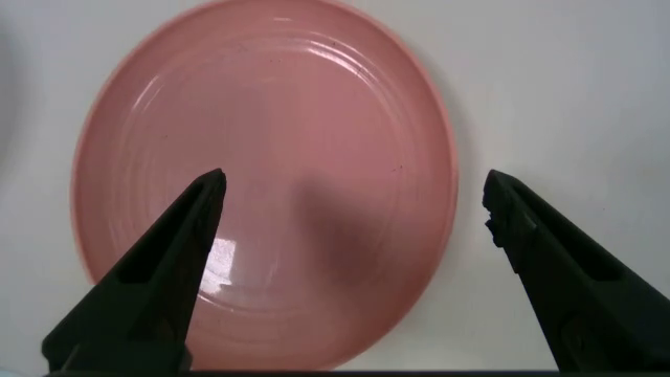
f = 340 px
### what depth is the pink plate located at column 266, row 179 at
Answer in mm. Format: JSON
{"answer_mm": 170}

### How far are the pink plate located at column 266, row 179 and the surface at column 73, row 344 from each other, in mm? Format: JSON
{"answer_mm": 115}

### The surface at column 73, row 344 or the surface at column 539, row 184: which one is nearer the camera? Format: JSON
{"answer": "surface at column 73, row 344"}

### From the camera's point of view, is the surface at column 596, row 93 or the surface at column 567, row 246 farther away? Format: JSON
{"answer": "surface at column 596, row 93"}

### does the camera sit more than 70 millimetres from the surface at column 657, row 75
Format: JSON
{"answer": true}

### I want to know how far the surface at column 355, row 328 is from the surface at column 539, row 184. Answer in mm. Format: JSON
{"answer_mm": 105}

